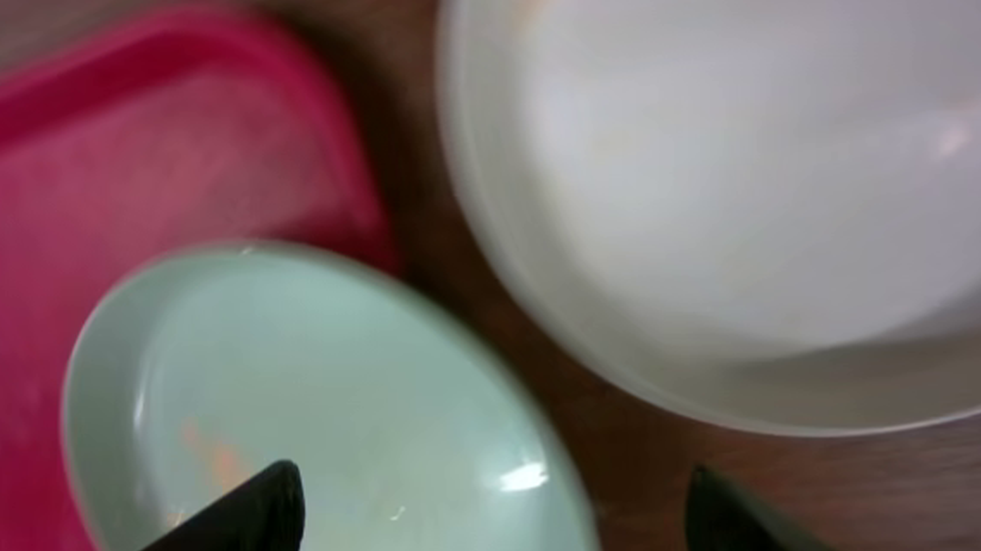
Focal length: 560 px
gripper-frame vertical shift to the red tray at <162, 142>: Up by 3.9 centimetres
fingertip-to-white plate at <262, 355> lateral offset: Left by 7.7 centimetres
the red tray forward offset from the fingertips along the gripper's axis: 10.7 centimetres
